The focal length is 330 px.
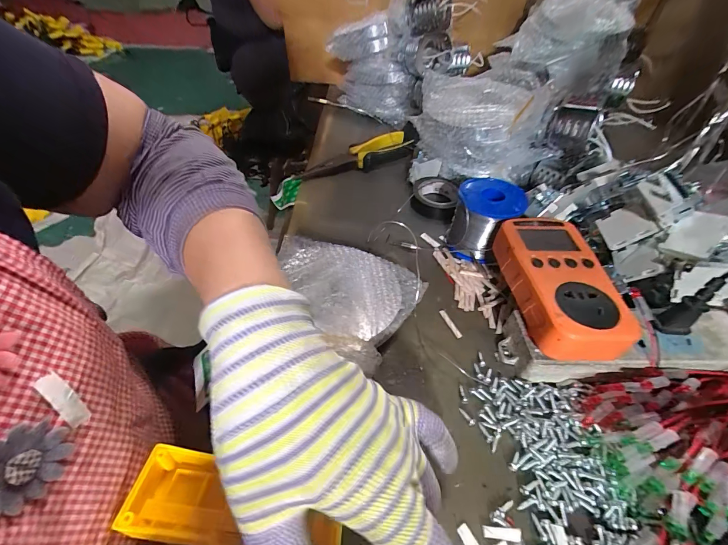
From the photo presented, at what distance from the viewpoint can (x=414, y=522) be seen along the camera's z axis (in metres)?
0.126

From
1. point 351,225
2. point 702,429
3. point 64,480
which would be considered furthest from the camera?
point 351,225

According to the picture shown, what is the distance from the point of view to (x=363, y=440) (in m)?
0.131

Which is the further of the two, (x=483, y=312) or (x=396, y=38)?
(x=396, y=38)

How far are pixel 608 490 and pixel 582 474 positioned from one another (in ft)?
0.050

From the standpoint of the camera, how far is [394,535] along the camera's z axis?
0.122 m

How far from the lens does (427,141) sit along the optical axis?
16.39 inches

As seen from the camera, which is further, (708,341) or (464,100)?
(464,100)

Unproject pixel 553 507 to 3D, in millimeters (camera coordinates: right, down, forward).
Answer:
(121, 149, 210)

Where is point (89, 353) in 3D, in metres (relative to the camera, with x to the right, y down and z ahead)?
(-0.157, 0.046, 0.189)

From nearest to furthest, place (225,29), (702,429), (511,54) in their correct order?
(702,429) → (511,54) → (225,29)

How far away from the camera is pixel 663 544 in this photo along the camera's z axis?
0.627 ft

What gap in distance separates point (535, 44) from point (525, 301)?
0.398 meters

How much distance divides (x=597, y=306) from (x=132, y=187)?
346mm

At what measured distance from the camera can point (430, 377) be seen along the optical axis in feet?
0.872

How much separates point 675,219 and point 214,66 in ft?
8.908

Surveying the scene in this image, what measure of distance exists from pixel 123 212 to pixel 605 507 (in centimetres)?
39.4

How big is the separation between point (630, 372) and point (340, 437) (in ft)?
0.782

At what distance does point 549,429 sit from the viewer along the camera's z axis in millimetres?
239

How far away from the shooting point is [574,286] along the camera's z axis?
0.813 ft

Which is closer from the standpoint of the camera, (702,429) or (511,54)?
(702,429)

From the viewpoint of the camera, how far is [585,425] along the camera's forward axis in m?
0.235

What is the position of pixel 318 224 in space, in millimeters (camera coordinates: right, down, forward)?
(-53, -57, 387)
